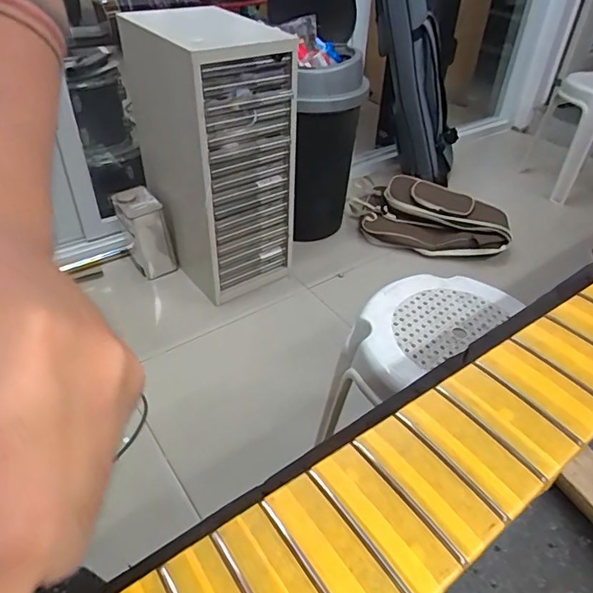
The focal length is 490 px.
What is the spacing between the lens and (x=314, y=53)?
148.5cm

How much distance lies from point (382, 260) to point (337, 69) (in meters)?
0.63

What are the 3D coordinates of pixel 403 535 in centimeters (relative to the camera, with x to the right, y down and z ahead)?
(3.2, 7.1, 14.7)

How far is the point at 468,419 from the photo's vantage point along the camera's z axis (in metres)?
0.18

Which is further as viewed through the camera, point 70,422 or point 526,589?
point 526,589

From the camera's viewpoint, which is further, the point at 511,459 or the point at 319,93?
the point at 319,93

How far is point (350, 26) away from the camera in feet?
4.78

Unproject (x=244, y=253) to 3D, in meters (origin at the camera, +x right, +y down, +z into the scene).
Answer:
(-0.151, -0.127, 1.436)

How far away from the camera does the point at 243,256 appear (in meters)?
1.45

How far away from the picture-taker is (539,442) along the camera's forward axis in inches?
6.73

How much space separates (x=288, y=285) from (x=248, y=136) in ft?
1.67

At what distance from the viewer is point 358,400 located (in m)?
0.88

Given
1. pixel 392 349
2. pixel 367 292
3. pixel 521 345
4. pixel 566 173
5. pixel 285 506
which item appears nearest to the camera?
pixel 285 506

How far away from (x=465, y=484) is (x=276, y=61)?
45.61 inches

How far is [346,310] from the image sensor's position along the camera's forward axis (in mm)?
1442

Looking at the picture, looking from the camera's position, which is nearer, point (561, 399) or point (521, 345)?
point (561, 399)

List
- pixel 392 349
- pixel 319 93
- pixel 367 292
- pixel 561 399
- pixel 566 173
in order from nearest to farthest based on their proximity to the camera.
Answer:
pixel 561 399
pixel 392 349
pixel 319 93
pixel 367 292
pixel 566 173

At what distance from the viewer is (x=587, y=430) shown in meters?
0.17

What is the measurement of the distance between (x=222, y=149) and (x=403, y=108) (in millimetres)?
876

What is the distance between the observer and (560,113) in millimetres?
2189

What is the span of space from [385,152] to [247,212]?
972 millimetres

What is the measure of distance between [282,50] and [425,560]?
3.885ft

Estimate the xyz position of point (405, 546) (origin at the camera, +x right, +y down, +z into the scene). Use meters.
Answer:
(0.032, 0.074, 0.145)
